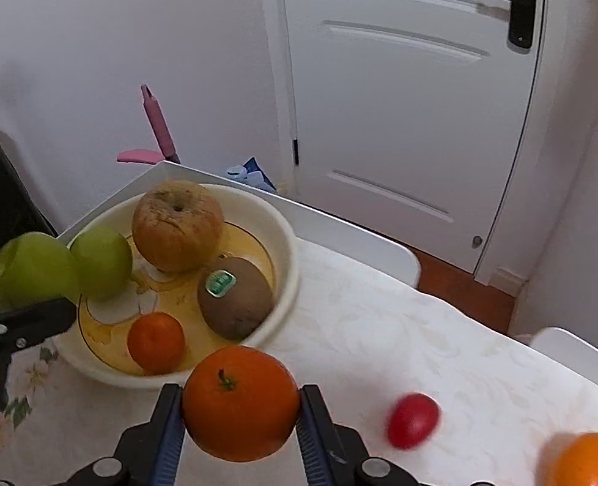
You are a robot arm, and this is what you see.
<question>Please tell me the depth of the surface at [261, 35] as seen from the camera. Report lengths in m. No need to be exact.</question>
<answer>1.09 metres.</answer>
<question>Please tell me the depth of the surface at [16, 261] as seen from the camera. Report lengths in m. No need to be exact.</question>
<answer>0.15 metres.</answer>
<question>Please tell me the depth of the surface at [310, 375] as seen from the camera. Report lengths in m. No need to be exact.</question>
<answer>0.23 metres.</answer>
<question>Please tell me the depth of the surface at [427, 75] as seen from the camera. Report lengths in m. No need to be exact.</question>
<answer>0.96 metres.</answer>
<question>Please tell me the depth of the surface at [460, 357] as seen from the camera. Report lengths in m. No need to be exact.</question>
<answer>0.24 metres.</answer>
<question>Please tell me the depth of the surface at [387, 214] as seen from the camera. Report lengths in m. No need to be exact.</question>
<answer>1.37 metres.</answer>
